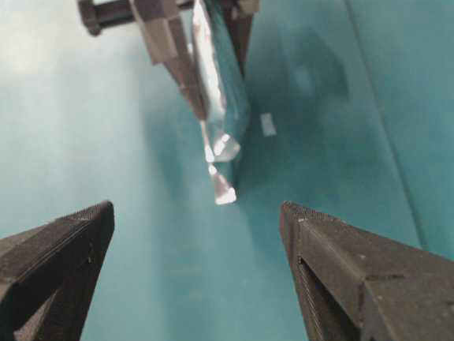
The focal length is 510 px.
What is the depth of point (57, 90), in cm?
41.4
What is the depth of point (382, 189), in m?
0.373
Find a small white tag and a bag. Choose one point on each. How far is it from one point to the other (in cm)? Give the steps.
Small white tag: at (269, 125), depth ~ 39.4 cm
Bag: at (221, 102), depth ~ 26.9 cm
Offset in the image plane ~ 4.2 cm
Depth offset = 39.4 - 26.9 = 12.5 cm
Distance = sqrt(offset in the image plane**2 + depth offset**2) = sqrt(4.2**2 + 12.5**2) = 13.2 cm
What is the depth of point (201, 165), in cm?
38.7
